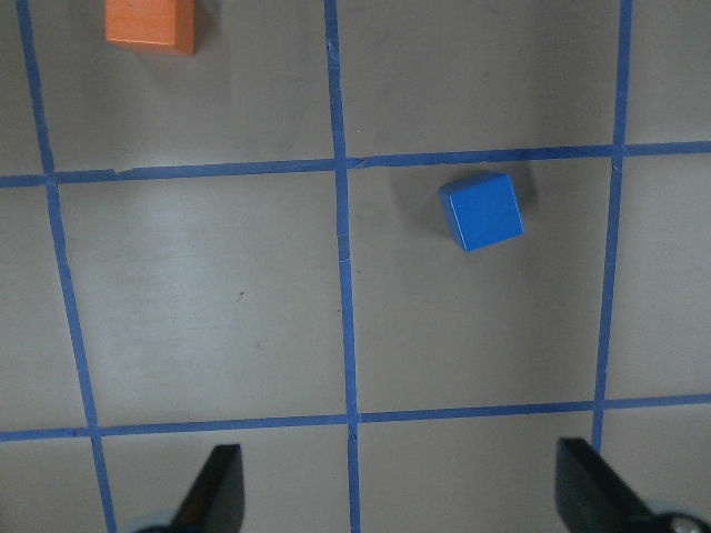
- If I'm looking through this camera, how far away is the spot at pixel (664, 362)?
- Estimated at 49.0 cm.
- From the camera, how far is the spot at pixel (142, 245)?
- Maybe 45.2 cm.
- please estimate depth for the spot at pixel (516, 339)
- 48.1 cm or so.
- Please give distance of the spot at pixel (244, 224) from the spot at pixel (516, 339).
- Straight line: 26.8 cm.
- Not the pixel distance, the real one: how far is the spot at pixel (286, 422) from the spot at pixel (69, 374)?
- Somewhere around 20.5 cm.
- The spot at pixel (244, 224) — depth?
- Around 45.0 cm.
